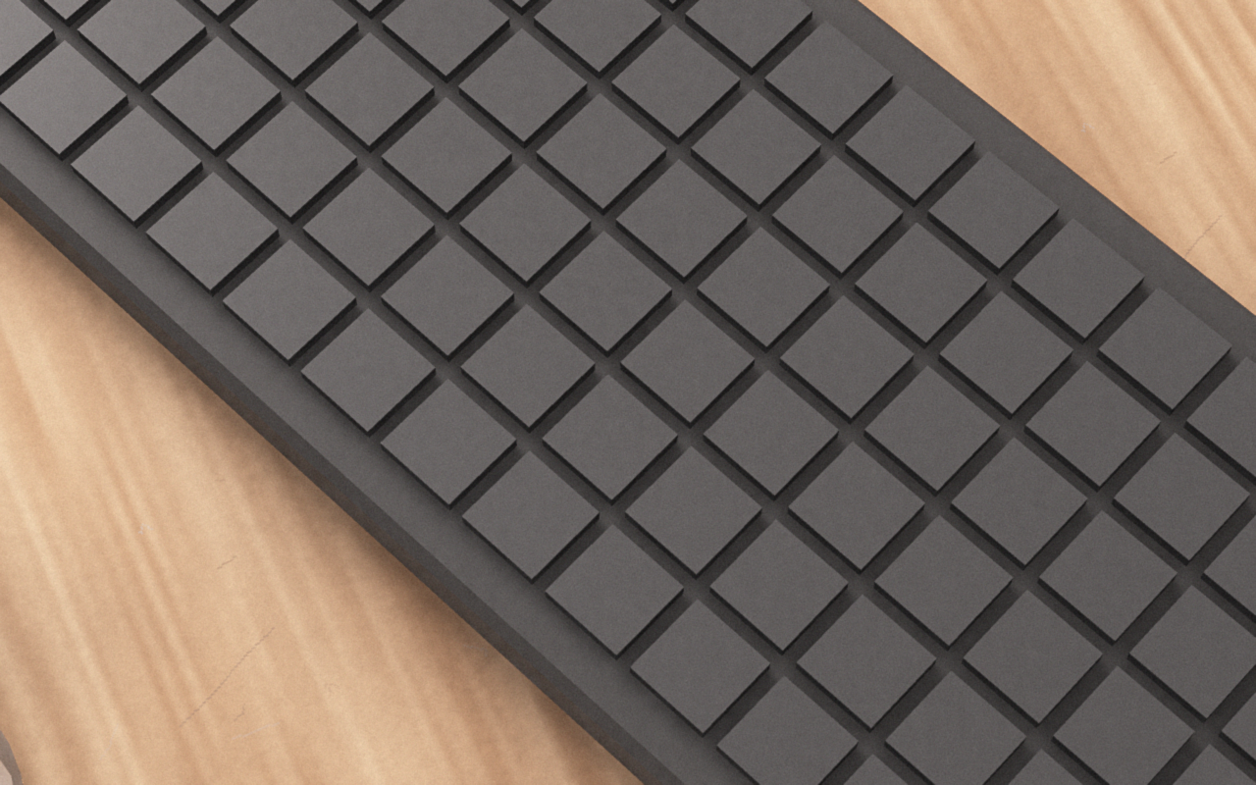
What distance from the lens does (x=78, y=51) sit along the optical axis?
0.530 meters

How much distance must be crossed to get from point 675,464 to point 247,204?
0.088 m

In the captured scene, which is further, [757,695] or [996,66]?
[996,66]

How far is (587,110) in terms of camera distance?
1.713 ft

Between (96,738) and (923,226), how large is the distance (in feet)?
0.541

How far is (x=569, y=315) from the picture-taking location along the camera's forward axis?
50.7 centimetres

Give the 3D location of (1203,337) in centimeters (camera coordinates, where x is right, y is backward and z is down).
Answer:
(9.7, -50.5, -0.9)

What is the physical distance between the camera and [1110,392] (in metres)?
0.501

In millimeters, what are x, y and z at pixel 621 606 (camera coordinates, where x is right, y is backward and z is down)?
(-1, -486, 35)

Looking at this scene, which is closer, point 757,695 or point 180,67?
point 757,695

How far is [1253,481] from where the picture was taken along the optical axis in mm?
497

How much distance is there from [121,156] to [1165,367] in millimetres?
183

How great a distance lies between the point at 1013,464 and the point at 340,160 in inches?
5.00

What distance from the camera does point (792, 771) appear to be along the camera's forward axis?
1.559ft

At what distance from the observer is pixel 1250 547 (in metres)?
0.490

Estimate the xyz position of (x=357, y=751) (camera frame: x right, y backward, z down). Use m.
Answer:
(-0.045, -0.494, 0.059)

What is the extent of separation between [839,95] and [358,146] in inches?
3.33

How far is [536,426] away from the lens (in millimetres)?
501

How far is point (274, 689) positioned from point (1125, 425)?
0.149 meters

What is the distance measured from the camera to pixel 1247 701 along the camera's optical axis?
1.584ft
